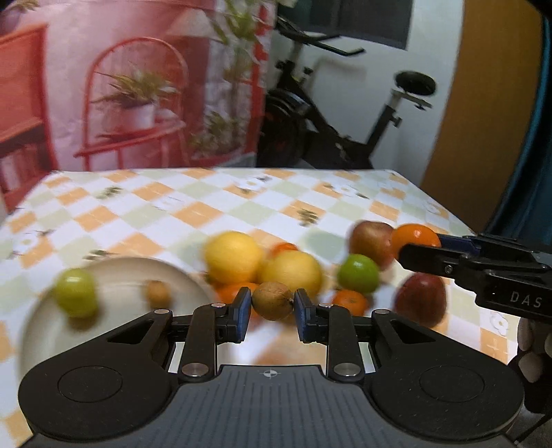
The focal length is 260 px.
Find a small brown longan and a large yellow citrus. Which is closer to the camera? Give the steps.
Small brown longan: pixel (272, 300), depth ≈ 14.9 cm
Large yellow citrus: pixel (293, 270), depth ≈ 22.2 cm
Comparison: 14.9 < 22.2
Closer to the camera: small brown longan
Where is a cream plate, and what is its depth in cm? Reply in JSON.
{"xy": [114, 272], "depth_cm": 22.8}
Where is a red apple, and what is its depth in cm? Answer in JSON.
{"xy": [419, 299], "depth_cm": 21.1}
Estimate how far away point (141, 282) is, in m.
0.234
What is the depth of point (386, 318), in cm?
9.0
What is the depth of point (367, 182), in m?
0.545
